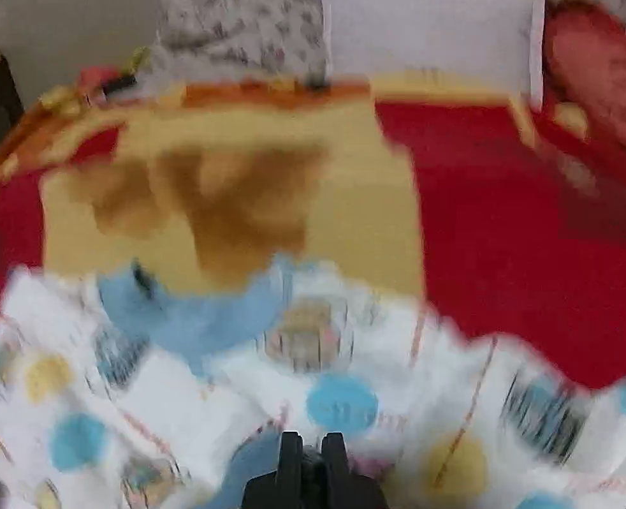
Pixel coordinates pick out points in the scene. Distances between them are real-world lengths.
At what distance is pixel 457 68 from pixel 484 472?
58.9 centimetres

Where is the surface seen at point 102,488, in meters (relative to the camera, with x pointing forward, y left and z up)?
(0.120, 0.086, -0.089)

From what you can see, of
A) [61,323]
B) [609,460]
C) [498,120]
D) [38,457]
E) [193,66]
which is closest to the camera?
[609,460]

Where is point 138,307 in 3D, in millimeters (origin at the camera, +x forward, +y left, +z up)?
(183, 89, -24)

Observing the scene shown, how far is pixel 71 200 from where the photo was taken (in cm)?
22.5

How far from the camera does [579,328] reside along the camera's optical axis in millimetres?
133

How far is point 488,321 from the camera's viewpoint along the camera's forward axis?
0.481 ft

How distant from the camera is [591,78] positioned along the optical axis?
1.636 ft

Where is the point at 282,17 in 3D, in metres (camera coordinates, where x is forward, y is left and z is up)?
(0.670, 0.055, 0.475)

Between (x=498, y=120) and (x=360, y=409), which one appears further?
(x=498, y=120)

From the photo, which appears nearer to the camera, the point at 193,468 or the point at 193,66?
the point at 193,468

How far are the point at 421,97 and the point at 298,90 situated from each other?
13.0 centimetres

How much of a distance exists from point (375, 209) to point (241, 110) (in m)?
0.24

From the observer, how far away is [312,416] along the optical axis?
14.0cm

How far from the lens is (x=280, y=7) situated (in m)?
0.67

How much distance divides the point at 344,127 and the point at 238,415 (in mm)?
251

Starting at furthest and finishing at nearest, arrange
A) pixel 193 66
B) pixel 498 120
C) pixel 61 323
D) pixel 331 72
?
1. pixel 193 66
2. pixel 331 72
3. pixel 498 120
4. pixel 61 323

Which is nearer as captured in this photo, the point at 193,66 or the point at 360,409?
the point at 360,409

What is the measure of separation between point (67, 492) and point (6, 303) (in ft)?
0.43

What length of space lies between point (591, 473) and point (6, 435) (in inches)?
10.42

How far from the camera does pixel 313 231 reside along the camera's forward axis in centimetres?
17.9

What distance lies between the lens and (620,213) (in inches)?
6.06

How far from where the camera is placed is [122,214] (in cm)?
20.9
